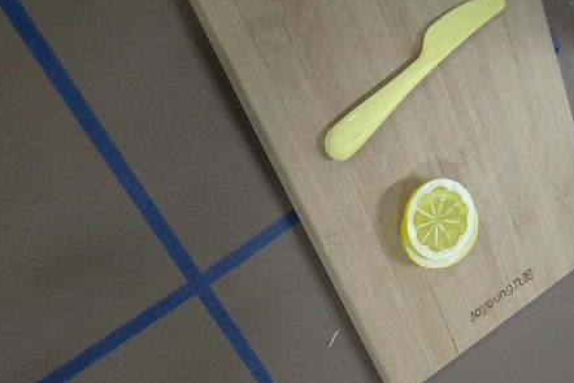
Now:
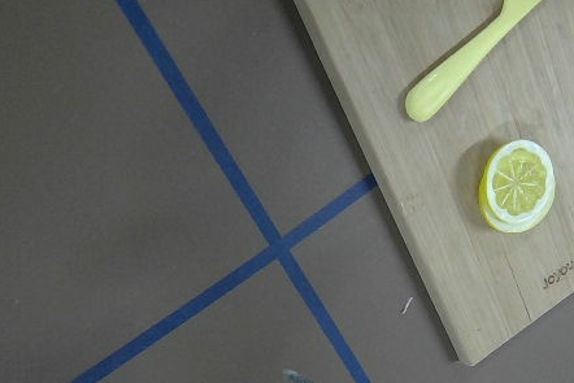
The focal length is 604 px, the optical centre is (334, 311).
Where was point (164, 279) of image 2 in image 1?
[77, 317]
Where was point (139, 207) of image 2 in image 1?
[50, 244]
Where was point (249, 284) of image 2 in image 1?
[168, 321]
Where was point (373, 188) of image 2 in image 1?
[295, 225]
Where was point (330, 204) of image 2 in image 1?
[251, 240]
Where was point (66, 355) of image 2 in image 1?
out of view
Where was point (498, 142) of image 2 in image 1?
[420, 180]
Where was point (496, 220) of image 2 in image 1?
[418, 256]
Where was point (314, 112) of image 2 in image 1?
[234, 150]
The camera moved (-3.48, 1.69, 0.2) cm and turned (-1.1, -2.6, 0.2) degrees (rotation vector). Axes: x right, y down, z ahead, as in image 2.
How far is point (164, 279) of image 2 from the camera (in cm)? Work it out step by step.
Match in image 1: (77, 317)
Lens distortion: small
Without the rotation = (77, 317) rotated by (1.1, 2.6, -0.2) degrees = (109, 306)
Disparity in x = 109 - 164 = -55 px
Pixels from centre = 109 - 334 = -225 px
Depth = (focal length * move right - pixels from centre * move ahead) / disparity = (604 * (-3.48) - (-225) * 0.2) / (-55) = (-2101.92 - (-45)) / (-55) = -2056.92 / (-55) = 37.4 cm
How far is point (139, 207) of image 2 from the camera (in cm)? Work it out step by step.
Match in image 1: (50, 244)
Lens distortion: small
Without the rotation = (50, 244) rotated by (1.1, 2.6, -0.2) degrees = (82, 235)
Disparity in x = 82 - 139 = -57 px
Pixels from centre = 82 - 334 = -252 px
Depth = (focal length * move right - pixels from centre * move ahead) / disparity = (604 * (-3.48) - (-252) * 0.2) / (-57) = (-2101.92 - (-50.4)) / (-57) = -2051.52 / (-57) = 36.0 cm
